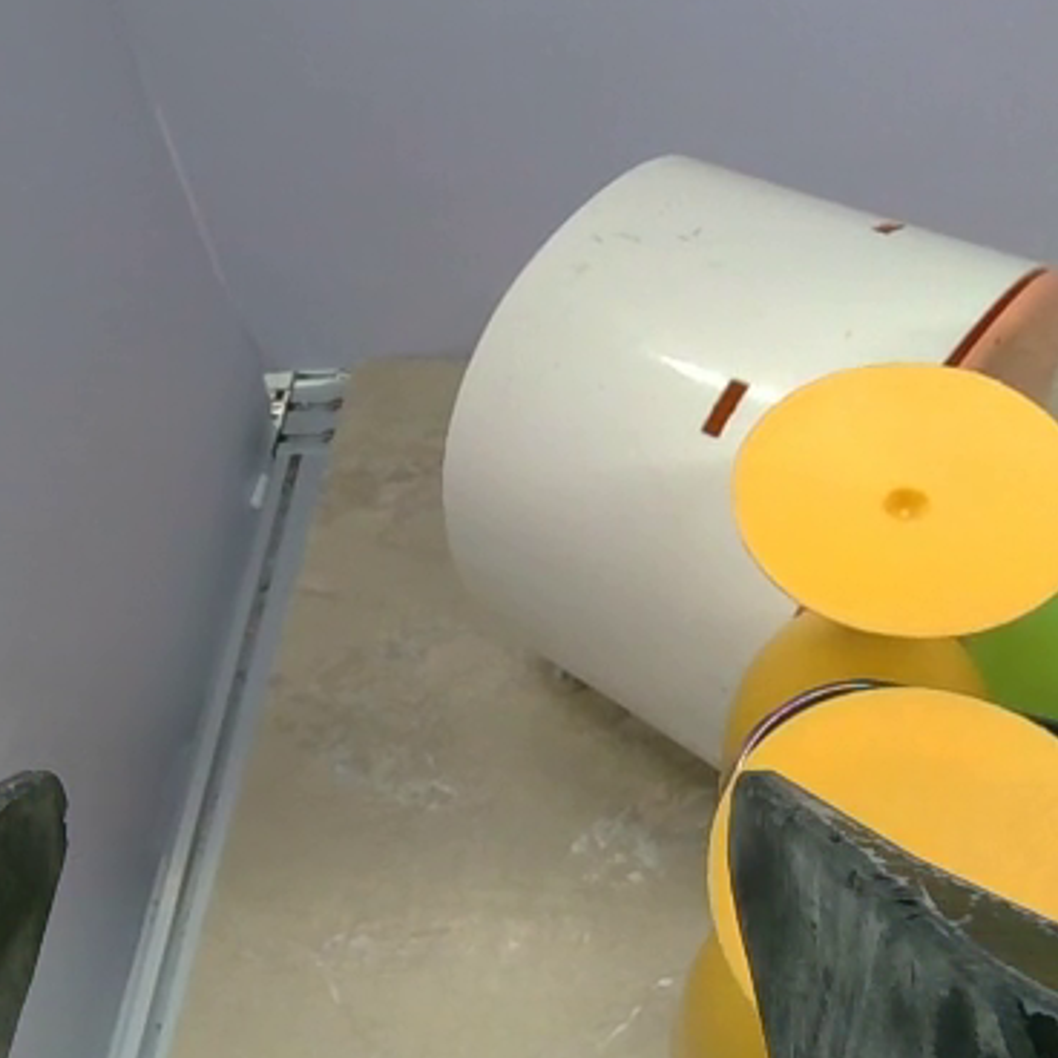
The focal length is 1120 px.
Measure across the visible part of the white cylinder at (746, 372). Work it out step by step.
True size ≈ 22.7 cm
Endpoints: (516, 631), (883, 219)
Size in the image = √((883 - 516)² + (631 - 219)²) = 552 px
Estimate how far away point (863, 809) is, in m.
0.206
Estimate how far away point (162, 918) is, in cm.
60.2
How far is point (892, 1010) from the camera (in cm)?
9.6
